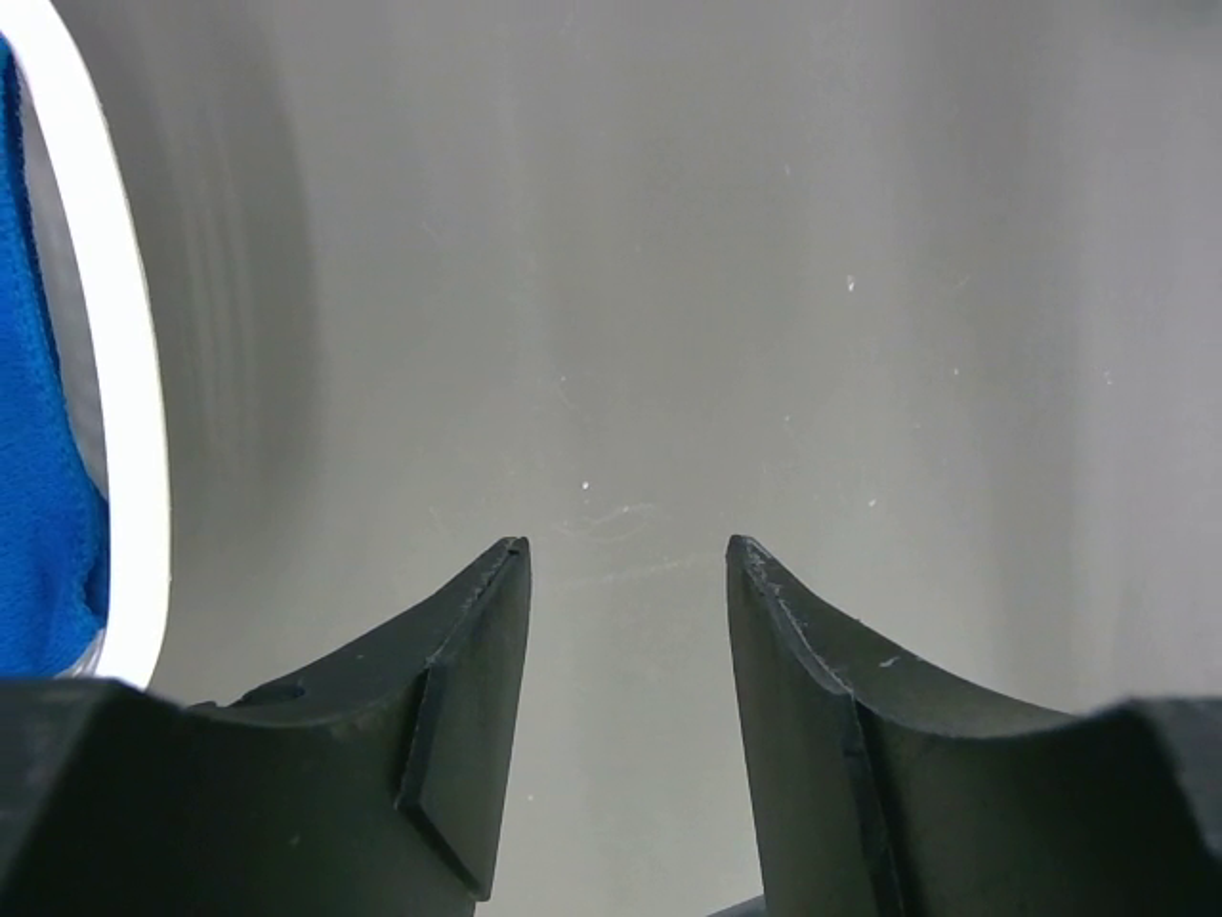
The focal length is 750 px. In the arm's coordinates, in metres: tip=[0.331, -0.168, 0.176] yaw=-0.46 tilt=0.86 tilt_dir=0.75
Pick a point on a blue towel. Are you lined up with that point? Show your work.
Blue towel: pixel (52, 511)
Where the gripper would land, going straight down: (480, 477)
Error right in the image ≈ -0.125 m
Error up in the image ≈ 0.003 m
Image right, in the arm's axes = (cos(yaw), sin(yaw)) = (cos(-0.46), sin(-0.46)) = (0.896, -0.444)
Image up, in the arm's axes = (-sin(yaw), cos(yaw)) = (0.444, 0.896)
Move = error right × image right + error up × image up = -0.125 × (0.896, -0.444) + 0.003 × (0.444, 0.896) = (-0.111, 0.058) m
New position = tip + move = (0.331, -0.168) + (-0.111, 0.058) = (0.220, -0.110) m
Length of the move = √((-0.111)² + 0.058²) = 0.125 m
Lined up (within 0.02 m)? 0.125 ≥ 0.02, so no
